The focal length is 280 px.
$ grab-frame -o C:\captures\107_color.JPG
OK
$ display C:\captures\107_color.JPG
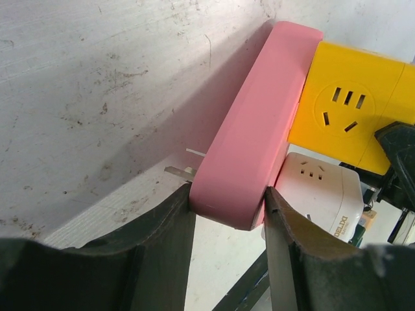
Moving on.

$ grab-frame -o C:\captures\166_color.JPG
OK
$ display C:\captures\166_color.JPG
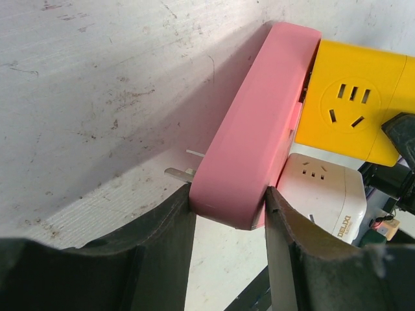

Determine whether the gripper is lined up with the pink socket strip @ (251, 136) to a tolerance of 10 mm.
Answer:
No
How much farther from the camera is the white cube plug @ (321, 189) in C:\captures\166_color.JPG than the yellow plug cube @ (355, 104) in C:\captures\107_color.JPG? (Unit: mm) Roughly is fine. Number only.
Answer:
37
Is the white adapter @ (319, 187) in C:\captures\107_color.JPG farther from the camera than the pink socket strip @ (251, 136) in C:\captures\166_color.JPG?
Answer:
Yes
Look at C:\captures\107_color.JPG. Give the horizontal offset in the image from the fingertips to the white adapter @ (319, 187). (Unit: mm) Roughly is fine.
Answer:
57 right
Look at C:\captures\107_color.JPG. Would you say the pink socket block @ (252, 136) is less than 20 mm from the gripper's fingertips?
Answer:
No
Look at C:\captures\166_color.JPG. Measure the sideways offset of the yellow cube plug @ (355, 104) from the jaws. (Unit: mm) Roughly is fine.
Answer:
66 right
